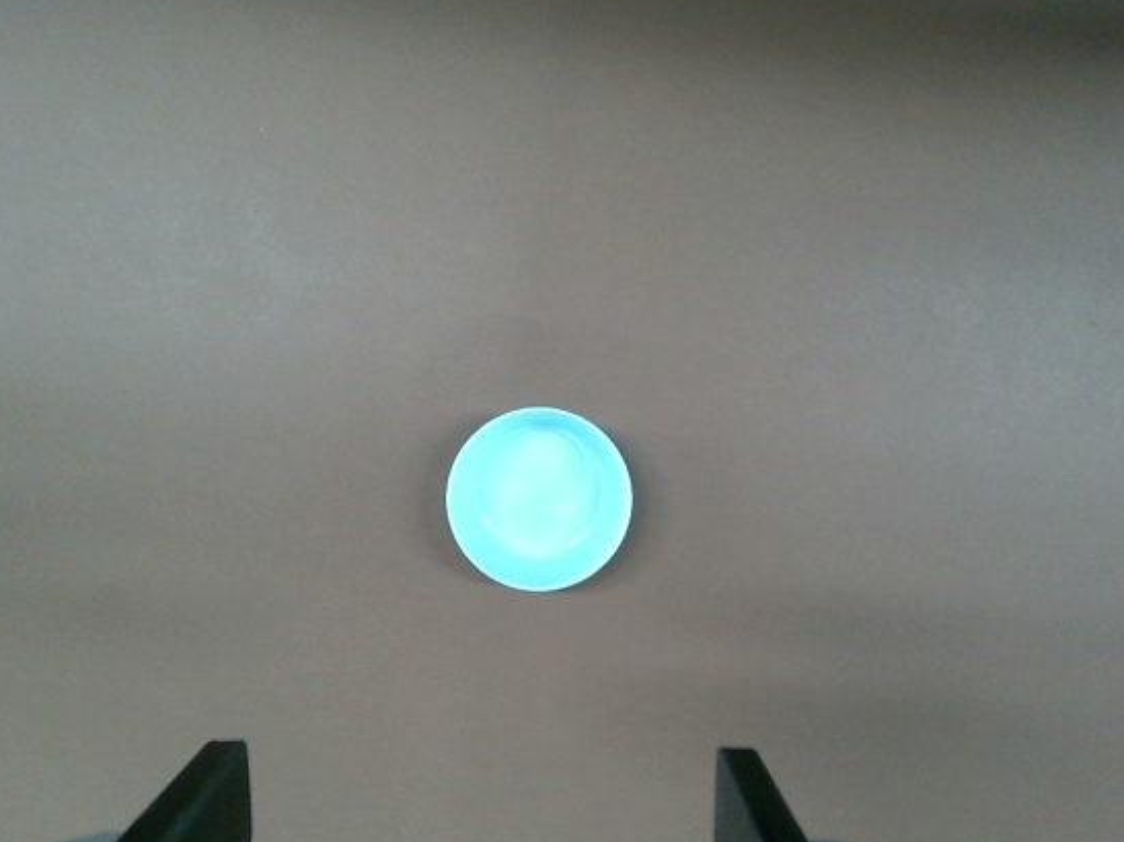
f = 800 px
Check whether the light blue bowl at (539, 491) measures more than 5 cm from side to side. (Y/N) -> Y.
